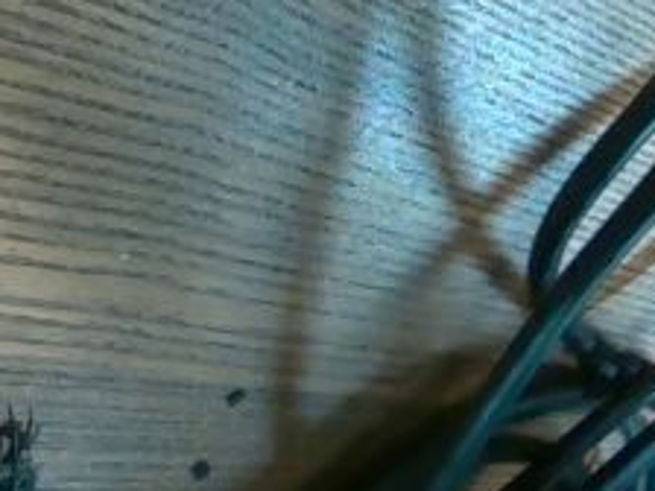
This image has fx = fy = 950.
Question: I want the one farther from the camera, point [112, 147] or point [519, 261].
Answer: point [519, 261]

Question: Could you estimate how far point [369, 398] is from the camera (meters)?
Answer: 0.181 m

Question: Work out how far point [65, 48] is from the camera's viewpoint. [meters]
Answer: 0.119 m

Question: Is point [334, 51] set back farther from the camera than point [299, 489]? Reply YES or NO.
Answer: NO

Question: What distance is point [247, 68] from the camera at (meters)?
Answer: 0.133 m

